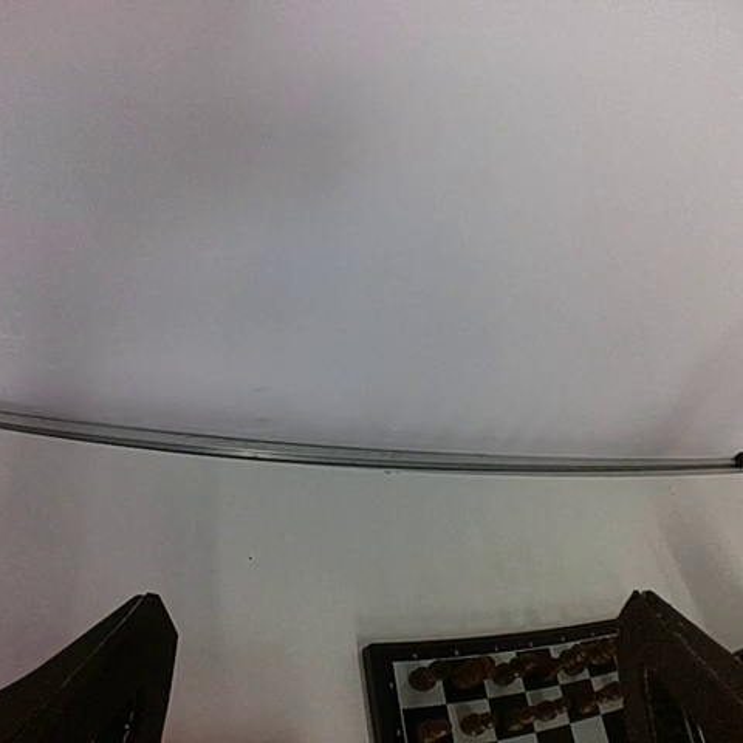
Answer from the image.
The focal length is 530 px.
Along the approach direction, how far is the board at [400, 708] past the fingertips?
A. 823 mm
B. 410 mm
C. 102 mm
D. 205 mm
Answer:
C
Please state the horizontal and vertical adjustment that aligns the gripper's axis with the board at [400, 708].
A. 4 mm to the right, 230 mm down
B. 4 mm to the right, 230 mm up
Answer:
A
